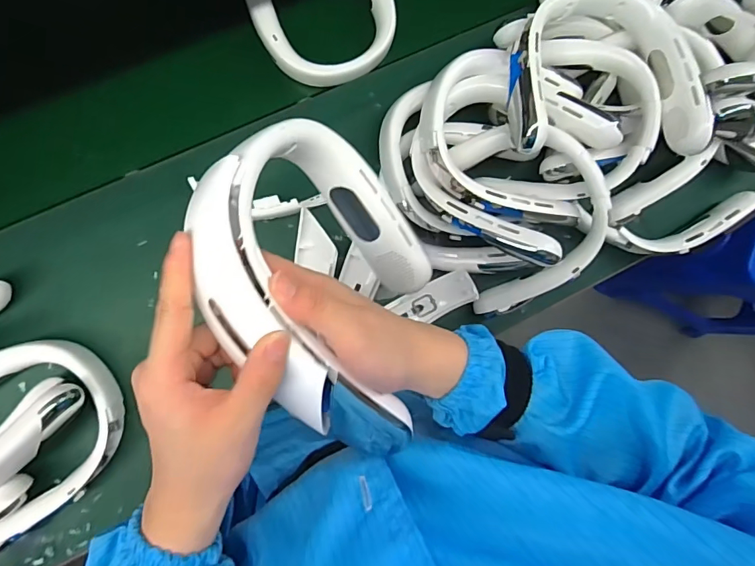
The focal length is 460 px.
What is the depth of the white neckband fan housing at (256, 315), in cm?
32.4
